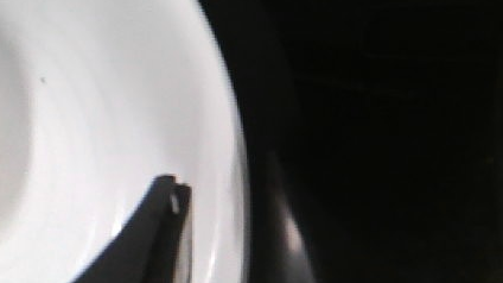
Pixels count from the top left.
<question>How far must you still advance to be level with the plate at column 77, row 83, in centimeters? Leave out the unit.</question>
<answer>5.4</answer>
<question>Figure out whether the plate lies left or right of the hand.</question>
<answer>left</answer>
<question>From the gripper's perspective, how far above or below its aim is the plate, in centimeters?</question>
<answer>up by 0.5</answer>
